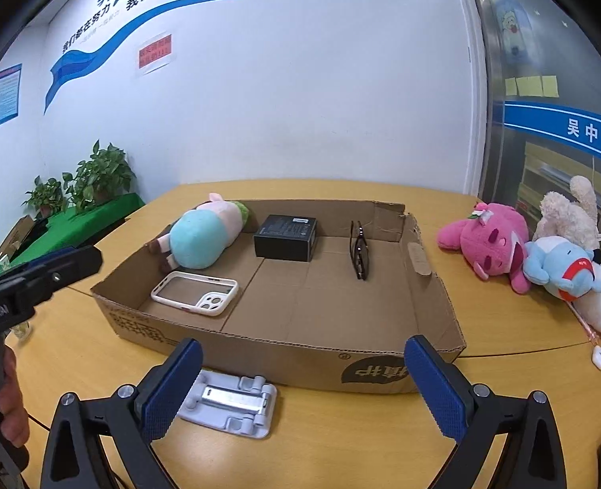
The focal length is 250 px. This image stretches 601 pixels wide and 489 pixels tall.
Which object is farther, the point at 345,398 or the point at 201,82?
the point at 201,82

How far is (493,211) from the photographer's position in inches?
13.61

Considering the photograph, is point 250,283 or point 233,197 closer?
point 250,283

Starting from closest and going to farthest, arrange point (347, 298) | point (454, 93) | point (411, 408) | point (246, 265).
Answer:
1. point (411, 408)
2. point (347, 298)
3. point (246, 265)
4. point (454, 93)

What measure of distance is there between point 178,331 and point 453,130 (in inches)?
39.93

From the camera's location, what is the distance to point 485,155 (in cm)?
71.7

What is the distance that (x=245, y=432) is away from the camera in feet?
0.551

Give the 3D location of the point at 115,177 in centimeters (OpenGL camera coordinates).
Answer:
(-92.5, 36.1, -94.0)

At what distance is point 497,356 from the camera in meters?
0.213

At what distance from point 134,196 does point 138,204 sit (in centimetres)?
5.4

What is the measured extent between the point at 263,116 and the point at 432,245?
76.1cm

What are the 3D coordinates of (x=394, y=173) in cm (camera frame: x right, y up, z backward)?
(36.0, 27.8, -86.8)

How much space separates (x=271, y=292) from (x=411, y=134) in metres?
0.786

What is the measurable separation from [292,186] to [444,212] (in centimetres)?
51.3

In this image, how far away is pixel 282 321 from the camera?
0.984 feet

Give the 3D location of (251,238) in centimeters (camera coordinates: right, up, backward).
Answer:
(-10.1, 1.3, -50.2)

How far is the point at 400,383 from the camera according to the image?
0.611ft

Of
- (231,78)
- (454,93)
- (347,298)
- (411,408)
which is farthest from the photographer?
(231,78)

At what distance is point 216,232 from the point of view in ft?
1.288

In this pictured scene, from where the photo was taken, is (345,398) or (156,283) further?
(156,283)

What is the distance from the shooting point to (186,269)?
0.406m

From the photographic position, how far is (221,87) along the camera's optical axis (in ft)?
2.664

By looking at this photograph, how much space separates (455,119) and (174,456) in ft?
3.699
